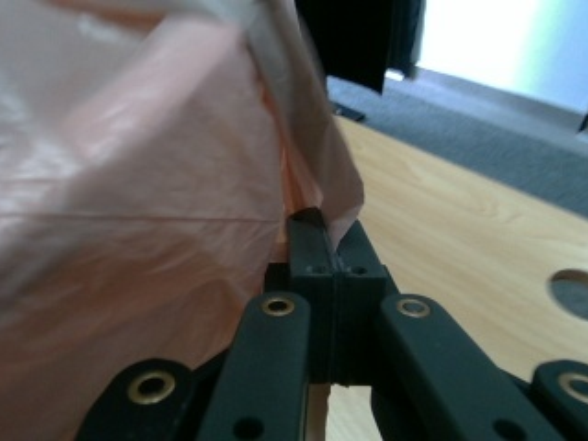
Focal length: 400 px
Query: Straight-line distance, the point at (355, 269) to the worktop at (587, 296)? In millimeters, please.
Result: The distance is about 318 mm.
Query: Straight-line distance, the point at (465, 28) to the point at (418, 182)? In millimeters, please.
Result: The distance is about 1466 mm.
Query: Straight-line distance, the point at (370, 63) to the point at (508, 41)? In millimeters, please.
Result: The distance is about 551 mm.
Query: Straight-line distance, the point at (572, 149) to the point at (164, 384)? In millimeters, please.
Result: The distance is about 1734 mm.
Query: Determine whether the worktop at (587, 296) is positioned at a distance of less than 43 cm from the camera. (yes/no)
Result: yes
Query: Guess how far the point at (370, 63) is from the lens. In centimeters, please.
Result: About 140.2 cm from the camera.
